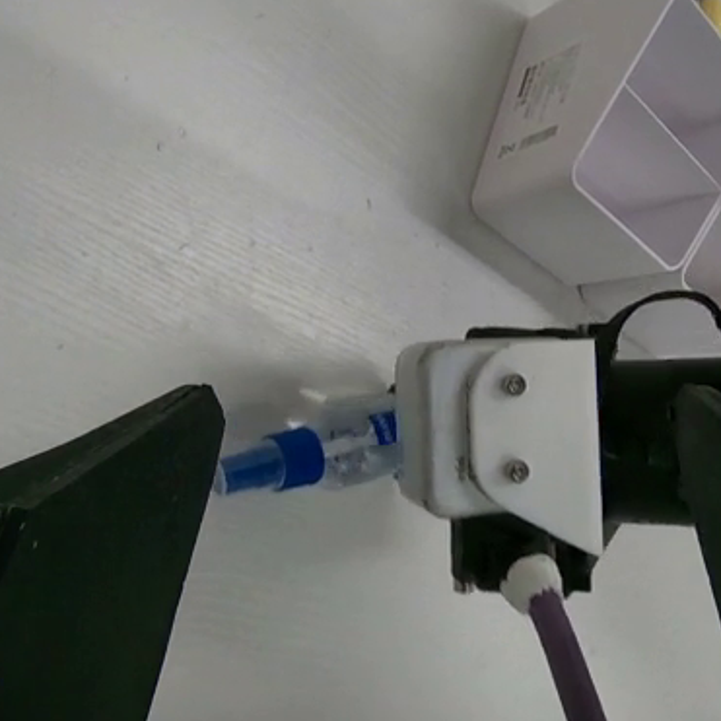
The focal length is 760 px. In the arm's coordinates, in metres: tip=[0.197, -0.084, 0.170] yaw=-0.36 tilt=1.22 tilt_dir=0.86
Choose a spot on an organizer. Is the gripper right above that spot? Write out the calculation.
Organizer: at (632, 109)
Where the gripper would land: (140, 428)
Error right in the picture ≈ 0.186 m
Error up in the picture ≈ 0.151 m
Picture right, in the arm's axes = (cos(yaw), sin(yaw)) = (cos(-0.36), sin(-0.36)) = (0.936, -0.352)
Picture up, in the arm's axes = (-sin(yaw), cos(yaw)) = (0.352, 0.936)
Move = error right × picture right + error up × picture up = 0.186 × (0.936, -0.352) + 0.151 × (0.352, 0.936) = (0.227, 0.076) m
Goal = tip + move = (0.197, -0.084) + (0.227, 0.076) = (0.424, -0.008) m
Length of the move = √(0.227² + 0.076²) = 0.239 m
Lined up (within 0.02 m)? 0.239 ≥ 0.02, so no
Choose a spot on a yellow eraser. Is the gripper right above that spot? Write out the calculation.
Yellow eraser: at (714, 4)
Where the gripper would land: (140, 428)
Error right in the picture ≈ 0.220 m
Error up in the picture ≈ 0.209 m
Picture right, in the arm's axes = (cos(yaw), sin(yaw)) = (cos(-0.36), sin(-0.36)) = (0.936, -0.352)
Picture up, in the arm's axes = (-sin(yaw), cos(yaw)) = (0.352, 0.936)
Move = error right × picture right + error up × picture up = 0.220 × (0.936, -0.352) + 0.209 × (0.352, 0.936) = (0.279, 0.118) m
Goal = tip + move = (0.197, -0.084) + (0.279, 0.118) = (0.476, 0.034) m
Length of the move = √(0.279² + 0.118²) = 0.303 m
Lined up (within 0.02 m)? 0.303 ≥ 0.02, so no
